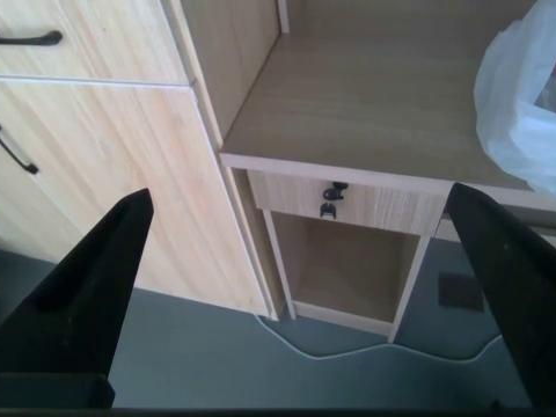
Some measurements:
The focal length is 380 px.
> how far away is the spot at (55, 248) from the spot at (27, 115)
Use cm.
About 57.3 centimetres.
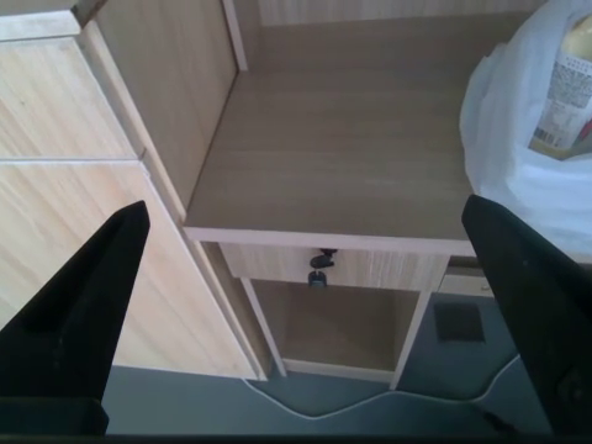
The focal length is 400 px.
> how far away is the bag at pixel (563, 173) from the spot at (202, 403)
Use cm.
About 93.6 centimetres.
